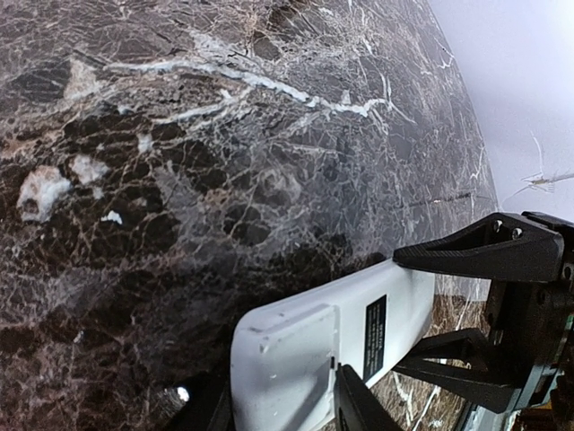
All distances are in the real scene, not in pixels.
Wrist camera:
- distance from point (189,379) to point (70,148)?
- 7.9 cm
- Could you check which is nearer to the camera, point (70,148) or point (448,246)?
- point (70,148)
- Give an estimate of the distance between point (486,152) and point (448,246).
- 50.6 cm
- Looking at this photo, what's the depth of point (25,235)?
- 6.2 cm
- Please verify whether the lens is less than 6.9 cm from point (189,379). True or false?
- false
